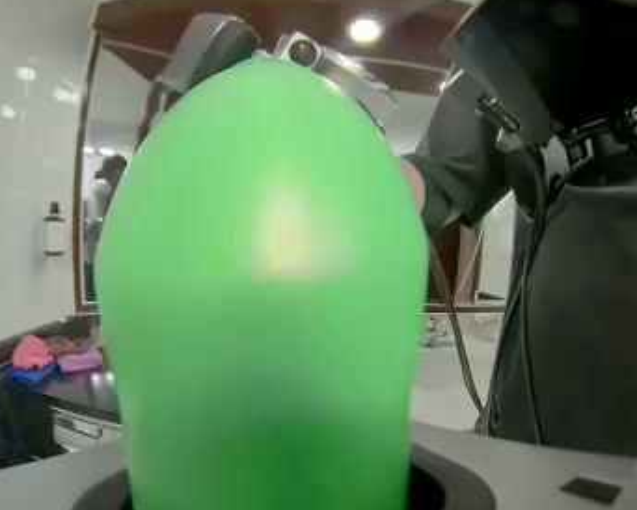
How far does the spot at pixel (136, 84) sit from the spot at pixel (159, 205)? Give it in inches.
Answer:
Around 58.1 inches.
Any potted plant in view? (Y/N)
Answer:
N.
